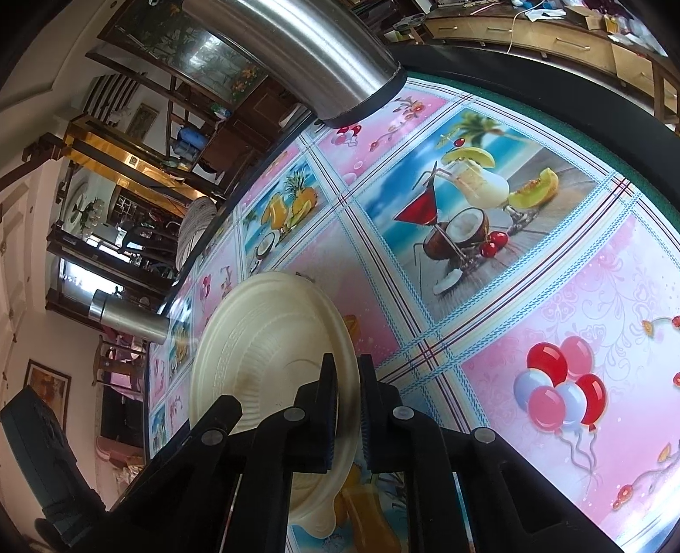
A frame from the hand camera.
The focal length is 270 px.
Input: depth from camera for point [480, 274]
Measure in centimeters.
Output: 11.9 centimeters.
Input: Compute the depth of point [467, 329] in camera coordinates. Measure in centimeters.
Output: 11.3 centimeters.
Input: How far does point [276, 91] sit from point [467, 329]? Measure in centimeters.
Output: 300.3 centimeters.
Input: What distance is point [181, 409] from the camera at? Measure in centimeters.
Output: 29.6 centimeters.
